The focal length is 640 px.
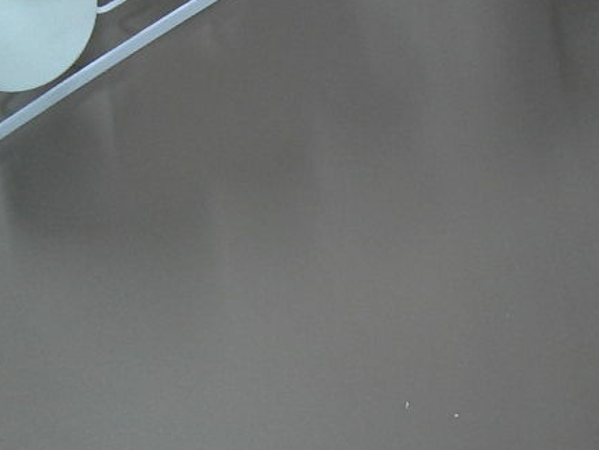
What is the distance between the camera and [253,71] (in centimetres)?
35.6

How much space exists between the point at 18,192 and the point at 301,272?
0.167m

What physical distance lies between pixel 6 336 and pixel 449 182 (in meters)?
0.260

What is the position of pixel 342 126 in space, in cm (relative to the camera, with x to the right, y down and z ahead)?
(2.4, -5.4, 35.0)

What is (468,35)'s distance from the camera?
13.53 inches

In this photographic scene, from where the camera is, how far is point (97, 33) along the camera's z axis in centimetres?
36.6

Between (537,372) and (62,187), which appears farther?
(62,187)

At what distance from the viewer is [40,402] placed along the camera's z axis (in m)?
0.365

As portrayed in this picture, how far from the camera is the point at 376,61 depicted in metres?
0.349

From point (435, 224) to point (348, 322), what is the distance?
0.232 ft

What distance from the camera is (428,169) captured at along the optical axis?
34.5 centimetres

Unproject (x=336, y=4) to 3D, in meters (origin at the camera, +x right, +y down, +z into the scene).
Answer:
(0.020, -0.122, 0.352)

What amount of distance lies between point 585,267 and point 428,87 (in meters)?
0.127

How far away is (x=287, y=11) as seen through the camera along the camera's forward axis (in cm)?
35.5

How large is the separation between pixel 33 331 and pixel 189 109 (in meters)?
0.151

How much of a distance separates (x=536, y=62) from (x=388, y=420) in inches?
8.19

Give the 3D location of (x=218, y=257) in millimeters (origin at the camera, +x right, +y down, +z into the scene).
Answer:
(-44, 18, 356)

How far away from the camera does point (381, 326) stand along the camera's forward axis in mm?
346

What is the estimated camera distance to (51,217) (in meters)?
0.367

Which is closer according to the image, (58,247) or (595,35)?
(595,35)
